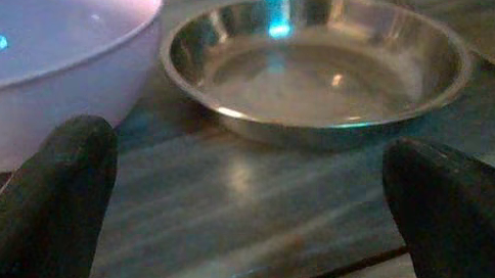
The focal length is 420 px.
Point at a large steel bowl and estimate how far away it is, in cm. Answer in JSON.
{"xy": [324, 73], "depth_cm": 23.9}
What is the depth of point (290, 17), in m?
0.272
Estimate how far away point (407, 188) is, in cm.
9.0
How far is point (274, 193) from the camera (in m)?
0.170
